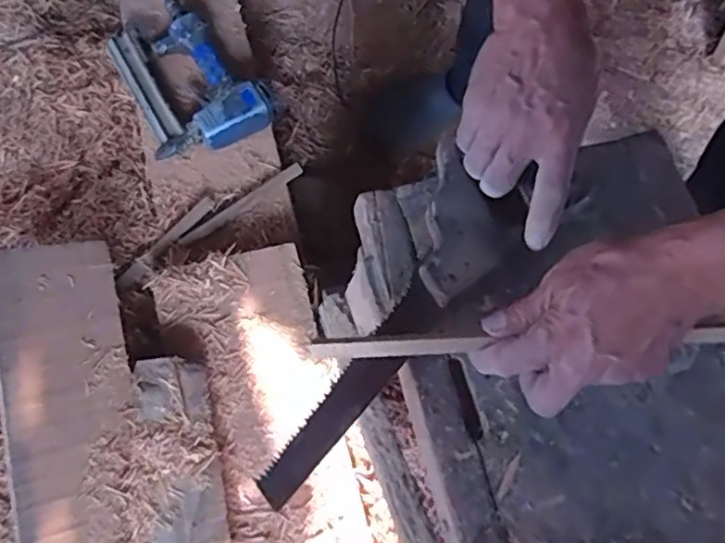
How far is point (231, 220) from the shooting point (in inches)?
30.07

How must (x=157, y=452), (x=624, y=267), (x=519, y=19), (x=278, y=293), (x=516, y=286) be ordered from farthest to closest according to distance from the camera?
(x=278, y=293), (x=157, y=452), (x=516, y=286), (x=519, y=19), (x=624, y=267)

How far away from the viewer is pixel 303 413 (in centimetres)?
69.6

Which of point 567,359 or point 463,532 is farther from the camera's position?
point 463,532

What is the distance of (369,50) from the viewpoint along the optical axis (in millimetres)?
1037

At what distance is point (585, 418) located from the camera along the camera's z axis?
1.610 ft

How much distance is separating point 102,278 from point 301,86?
0.497 meters

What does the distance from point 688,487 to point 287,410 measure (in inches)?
14.74

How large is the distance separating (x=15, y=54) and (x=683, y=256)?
903mm

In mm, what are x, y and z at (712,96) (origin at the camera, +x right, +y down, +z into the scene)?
(579, -302, 1095)

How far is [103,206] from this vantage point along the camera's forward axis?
749 mm

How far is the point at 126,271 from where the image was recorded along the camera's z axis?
2.351 feet

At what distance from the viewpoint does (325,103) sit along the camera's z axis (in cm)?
99.4

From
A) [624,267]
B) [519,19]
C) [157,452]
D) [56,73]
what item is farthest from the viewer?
[56,73]

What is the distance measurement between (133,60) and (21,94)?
0.623 ft

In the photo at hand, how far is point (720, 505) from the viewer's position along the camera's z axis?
0.484m

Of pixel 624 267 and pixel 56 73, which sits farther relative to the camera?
pixel 56 73

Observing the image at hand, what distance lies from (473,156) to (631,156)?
15.0 cm

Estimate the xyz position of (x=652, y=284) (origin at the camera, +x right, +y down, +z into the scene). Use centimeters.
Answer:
(16.3, 0.5, 38.2)

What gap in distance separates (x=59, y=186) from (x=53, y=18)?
33.2cm

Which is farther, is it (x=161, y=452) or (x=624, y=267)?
(x=161, y=452)

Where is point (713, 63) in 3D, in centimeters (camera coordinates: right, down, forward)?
(57.8, -35.6, 108.3)

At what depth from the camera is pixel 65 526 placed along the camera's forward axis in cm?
55.8
